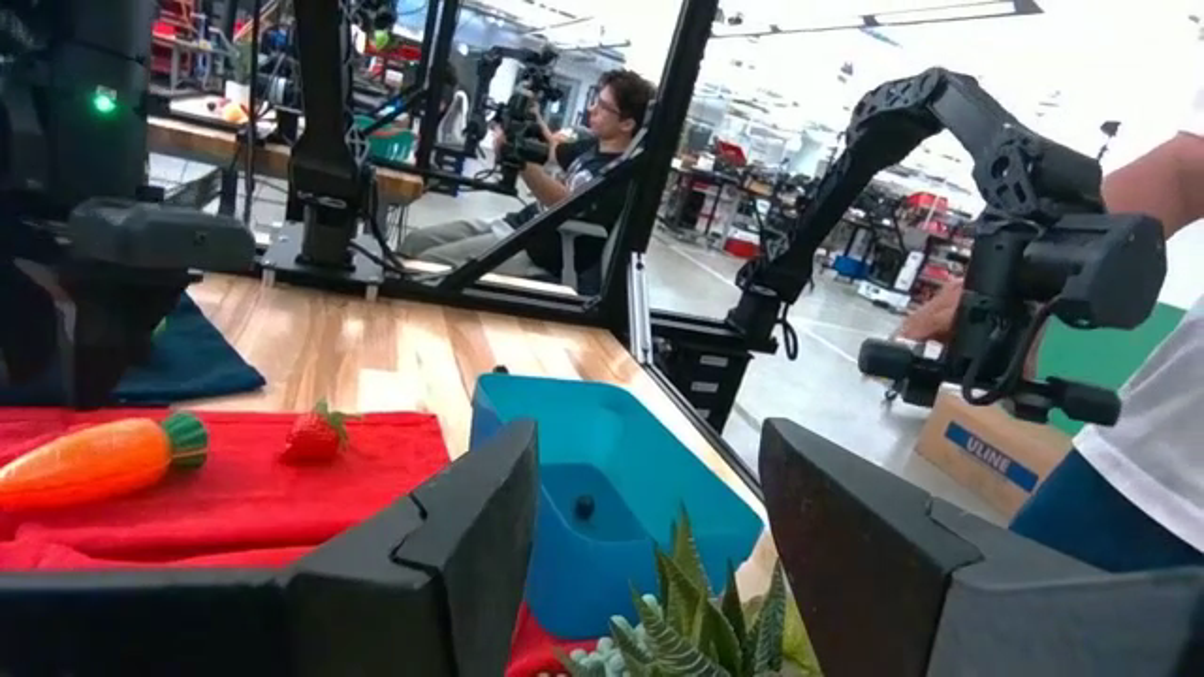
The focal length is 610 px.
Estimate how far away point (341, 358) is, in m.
0.55
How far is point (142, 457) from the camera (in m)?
0.32
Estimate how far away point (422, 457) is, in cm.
43.5
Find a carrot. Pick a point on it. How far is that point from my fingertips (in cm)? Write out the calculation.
Where the fingertips would meet: at (662, 450), depth ≈ 11.0 cm
Carrot: at (110, 459), depth ≈ 30.9 cm
Ahead = object depth - fingertip depth = 30.9 - 11.0 = 19.9 cm
Right of the fingertips ≈ -26.4 cm
Down from the fingertips ≈ 4.0 cm
Distance = √(ahead² + right² + down²) = √(19.9² + (-26.4)² + 4.0²) = 33.3 cm
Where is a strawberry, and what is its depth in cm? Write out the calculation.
Position in the image: (315, 442)
Edge pixels: (301, 464), (334, 411)
Span in the image = √((334 - 301)² + (464 - 411)²) = 62 px
Real span ≈ 3.9 cm
Distance = focal length · real span / span in the image = 610 · 3.9 / 62 = 38.4 cm
